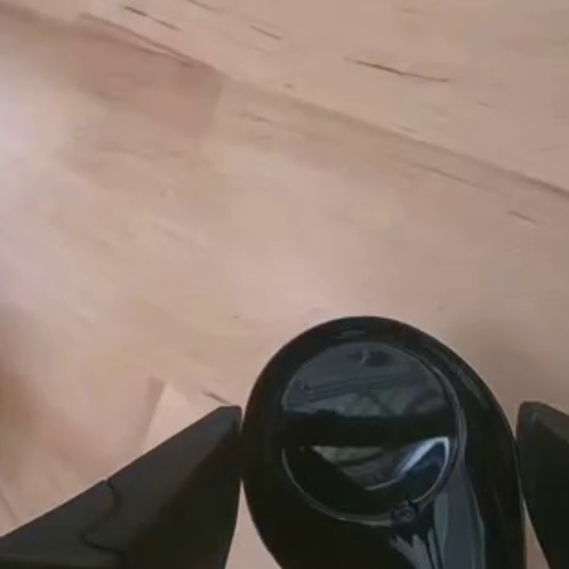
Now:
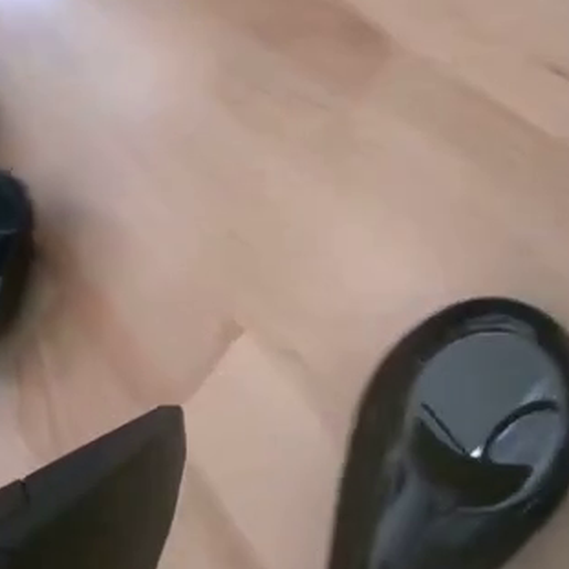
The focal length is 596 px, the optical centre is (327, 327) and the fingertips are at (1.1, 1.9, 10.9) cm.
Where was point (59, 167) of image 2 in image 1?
out of view
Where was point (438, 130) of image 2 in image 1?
[285, 149]
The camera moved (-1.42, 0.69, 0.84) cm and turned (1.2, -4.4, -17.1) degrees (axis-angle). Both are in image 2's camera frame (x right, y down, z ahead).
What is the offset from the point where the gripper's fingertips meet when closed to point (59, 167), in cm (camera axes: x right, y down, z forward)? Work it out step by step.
In image 1: out of view, so can't triangulate
Depth by eye ≈ 24.0 cm
Right of the camera = (x - centre x) * depth / focal length = (59 - 327) * 24.0 / 596 = -10.8 cm
Down from the camera = (y - centre y) * depth / focal length = (167 - 327) * 24.0 / 596 = -6.4 cm
From the fingertips = (right, down, depth) - fingertips = (-10.8, -6.4, 24.0) - (1.1, 1.9, 10.9) = (-11.9, -8.3, 13.1) cm
Between the fingers? no
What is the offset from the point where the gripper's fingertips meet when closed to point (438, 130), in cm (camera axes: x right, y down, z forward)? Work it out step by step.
In image 1: (285, 149)
Lens distortion: small
With the camera's turn undone = (285, 149) rotated by (-1.2, 4.4, 17.1) degrees = (382, 165)
Shift in x = 382 - 438 = -56 px
Pixels from centre = 382 - 327 = 55 px
Depth = (focal length * move right - pixels from centre * move ahead) / shift = (596 * (-1.42) - 55 * 0.84) / (-56) = (-846.32 - 46.2) / (-56) = -892.52 / (-56) = 15.9 cm
Right of the camera = (x - centre x) * depth / focal length = (438 - 327) * 15.9 / 596 = 3.0 cm
Down from the camera = (y - centre y) * depth / focal length = (130 - 327) * 15.9 / 596 = -5.3 cm
From the fingertips = (right, down, depth) - fingertips = (3.0, -5.3, 15.9) - (1.1, 1.9, 10.9) = (1.9, -7.2, 5.0) cm
Between the fingers? no
